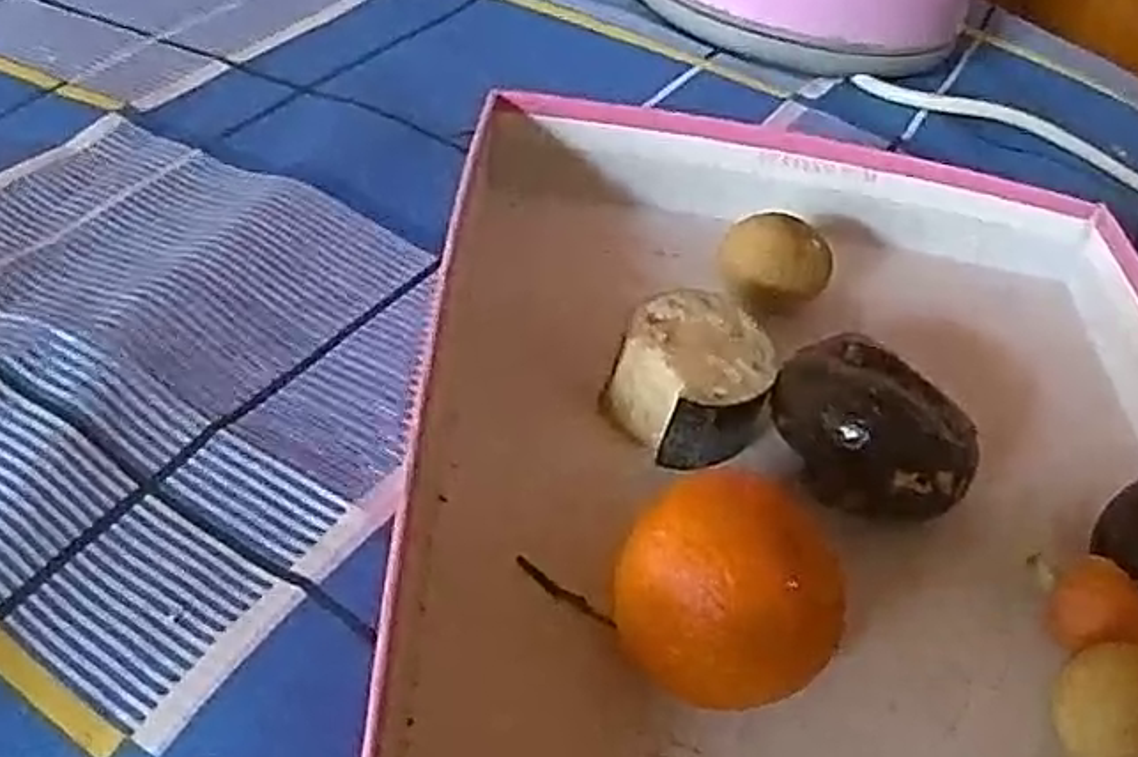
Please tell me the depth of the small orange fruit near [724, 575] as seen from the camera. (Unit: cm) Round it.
It's roughly 17 cm from the lens.
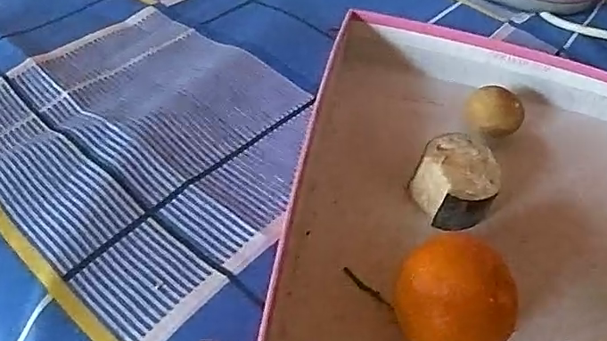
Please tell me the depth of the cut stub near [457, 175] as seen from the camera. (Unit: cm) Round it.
It's roughly 20 cm from the lens.
